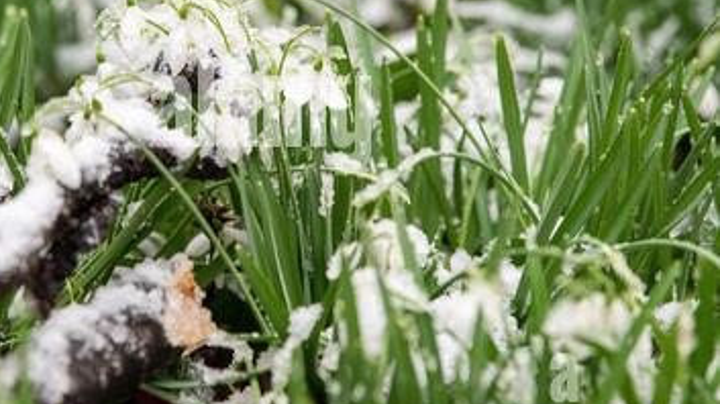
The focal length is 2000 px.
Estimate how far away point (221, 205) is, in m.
0.72
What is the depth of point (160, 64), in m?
0.69
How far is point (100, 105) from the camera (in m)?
0.66
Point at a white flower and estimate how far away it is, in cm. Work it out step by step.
Position in the image: (223, 135)
Opposite edges: (200, 115), (245, 154)
Size in pixels = sqrt((245 - 200)**2 + (154 - 115)**2) = 60 px
Physical size ~ 2.0 cm
Distance = focal length * physical size / size in pixels = 2000 * 2.0 / 60 = 66.7 cm
